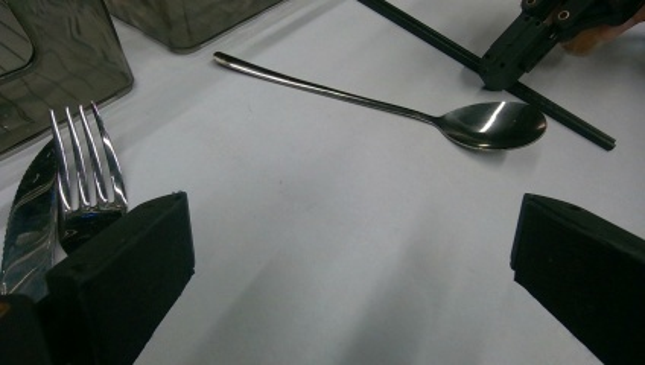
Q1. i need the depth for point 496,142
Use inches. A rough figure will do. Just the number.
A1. 7

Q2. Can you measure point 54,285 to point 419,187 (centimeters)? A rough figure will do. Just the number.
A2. 14

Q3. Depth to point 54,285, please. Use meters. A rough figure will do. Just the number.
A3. 0.05

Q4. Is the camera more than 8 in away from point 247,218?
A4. no

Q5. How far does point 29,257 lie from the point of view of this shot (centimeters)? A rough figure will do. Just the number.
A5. 11

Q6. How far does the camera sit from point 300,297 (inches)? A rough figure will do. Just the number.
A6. 5

